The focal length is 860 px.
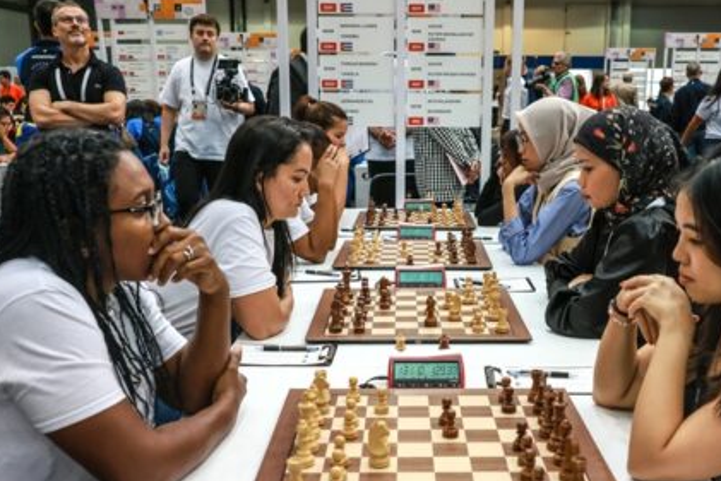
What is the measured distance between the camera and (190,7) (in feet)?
36.4

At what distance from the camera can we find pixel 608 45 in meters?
19.4

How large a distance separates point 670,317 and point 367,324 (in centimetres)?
103

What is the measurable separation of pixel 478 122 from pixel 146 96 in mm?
6436

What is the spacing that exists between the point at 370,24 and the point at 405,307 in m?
3.36

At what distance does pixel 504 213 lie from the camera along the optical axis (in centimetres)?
423

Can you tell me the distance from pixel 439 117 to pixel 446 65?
0.32m

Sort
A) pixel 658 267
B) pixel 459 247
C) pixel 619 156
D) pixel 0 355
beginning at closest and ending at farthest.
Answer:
pixel 0 355
pixel 658 267
pixel 619 156
pixel 459 247

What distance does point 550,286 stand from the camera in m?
2.53

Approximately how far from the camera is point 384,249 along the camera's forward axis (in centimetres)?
354

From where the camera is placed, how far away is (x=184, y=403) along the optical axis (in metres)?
1.77

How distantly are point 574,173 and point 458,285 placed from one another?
0.70 metres

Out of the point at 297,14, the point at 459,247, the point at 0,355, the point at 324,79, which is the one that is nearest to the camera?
the point at 0,355

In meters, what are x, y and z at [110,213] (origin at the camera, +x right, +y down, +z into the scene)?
(-0.42, -0.04, 1.47)

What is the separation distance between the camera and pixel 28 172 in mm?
1454

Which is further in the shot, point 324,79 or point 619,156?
point 324,79

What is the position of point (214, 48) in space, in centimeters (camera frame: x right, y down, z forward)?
(-93, -122, 572)

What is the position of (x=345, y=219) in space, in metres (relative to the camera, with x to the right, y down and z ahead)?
(-0.08, -0.10, 4.56)

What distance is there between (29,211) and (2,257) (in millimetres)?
87

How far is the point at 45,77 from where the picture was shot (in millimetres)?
4769

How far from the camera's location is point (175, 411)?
6.73ft

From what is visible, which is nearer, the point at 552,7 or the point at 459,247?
the point at 459,247

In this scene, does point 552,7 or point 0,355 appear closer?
point 0,355
